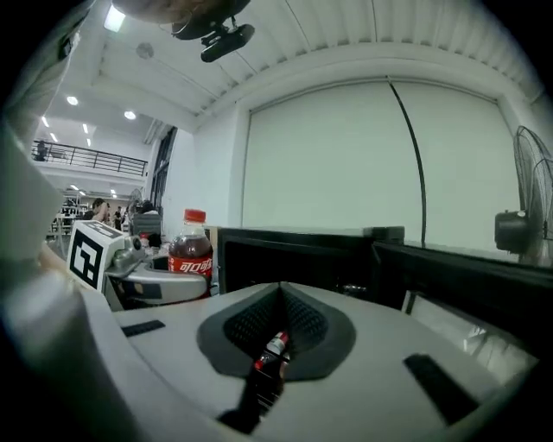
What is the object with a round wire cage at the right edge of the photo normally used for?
It is a fan, used to move air and cool people or a room.
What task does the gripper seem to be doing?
Handling items on a table
Please identify which of point x=332, y=155 and the spot located at x=191, y=250 is nearest the camera.
spot located at x=191, y=250
Estimate the distance between the camera and point x=343, y=243. Measure in mm. Number only.
172
What's the depth of point x=158, y=236 in this frame? Measure in mm. Number only.
1467
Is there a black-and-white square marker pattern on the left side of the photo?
Yes, there is
